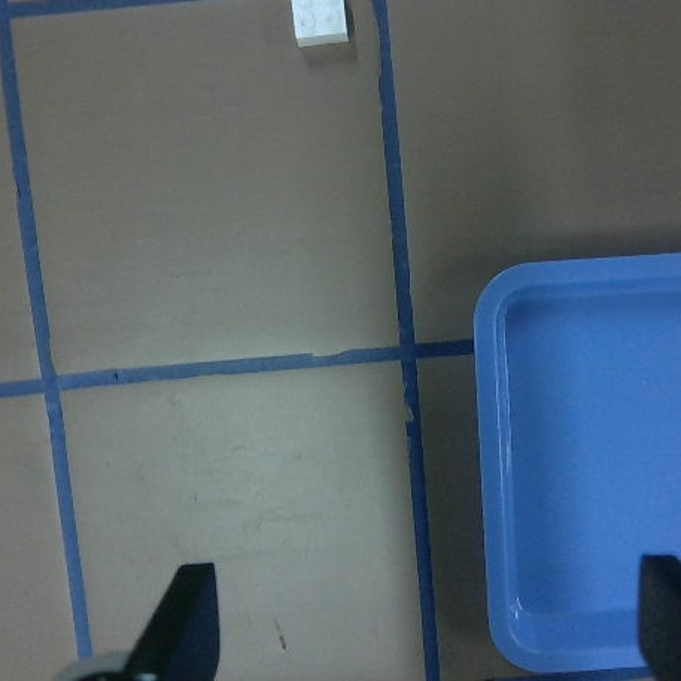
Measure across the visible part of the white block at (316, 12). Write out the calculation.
Physical size: about 3.0 cm
Opposite edges: (294, 15), (343, 10)
Size in pixels = sqrt((343 - 294)^2 + (15 - 10)^2) = 49 px
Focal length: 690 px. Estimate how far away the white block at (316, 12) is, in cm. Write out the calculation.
Depth = focal length * physical size / size in pixels = 690 * 3.0 / 49 = 42.2 cm
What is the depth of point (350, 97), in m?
0.445
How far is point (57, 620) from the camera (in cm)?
48.0
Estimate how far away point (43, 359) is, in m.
0.462
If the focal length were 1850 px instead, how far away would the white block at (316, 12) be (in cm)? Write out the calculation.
Depth = focal length * physical size / size in pixels = 1850 * 3.0 / 49 = 113.3 cm
